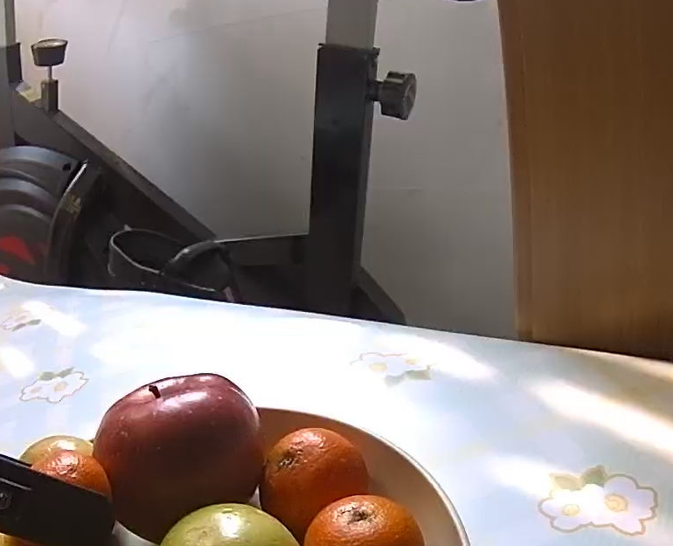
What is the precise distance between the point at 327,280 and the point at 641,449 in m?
0.591

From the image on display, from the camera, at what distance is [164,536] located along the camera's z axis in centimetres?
19.6

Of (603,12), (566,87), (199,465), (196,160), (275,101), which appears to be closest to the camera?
(199,465)

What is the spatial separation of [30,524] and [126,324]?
0.304m

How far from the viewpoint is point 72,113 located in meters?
1.255

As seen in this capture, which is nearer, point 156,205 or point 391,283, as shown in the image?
point 156,205

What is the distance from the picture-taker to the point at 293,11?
0.990 m

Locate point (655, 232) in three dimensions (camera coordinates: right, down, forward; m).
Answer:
(0.167, -0.028, 0.317)

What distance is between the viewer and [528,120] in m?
0.328

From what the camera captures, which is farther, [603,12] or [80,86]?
[80,86]

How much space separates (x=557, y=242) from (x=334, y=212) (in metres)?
0.450

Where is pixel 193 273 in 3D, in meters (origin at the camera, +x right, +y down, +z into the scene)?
(-0.149, -0.002, 0.679)

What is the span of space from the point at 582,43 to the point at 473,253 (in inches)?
29.10

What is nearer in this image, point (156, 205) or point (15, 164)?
point (156, 205)

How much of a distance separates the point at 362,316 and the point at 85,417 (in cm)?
54.4

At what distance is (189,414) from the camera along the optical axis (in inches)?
8.00

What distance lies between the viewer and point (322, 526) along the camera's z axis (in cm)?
18.8

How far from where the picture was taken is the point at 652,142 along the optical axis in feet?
0.985

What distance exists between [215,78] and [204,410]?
99.1 centimetres

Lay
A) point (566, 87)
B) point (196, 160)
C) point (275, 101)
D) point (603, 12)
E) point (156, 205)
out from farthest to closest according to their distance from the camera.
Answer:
1. point (196, 160)
2. point (275, 101)
3. point (156, 205)
4. point (566, 87)
5. point (603, 12)

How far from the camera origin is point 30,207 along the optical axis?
973mm

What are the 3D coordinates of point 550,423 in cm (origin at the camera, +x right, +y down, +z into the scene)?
(9.4, 6.3, 27.1)

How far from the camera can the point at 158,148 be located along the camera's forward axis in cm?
121.2
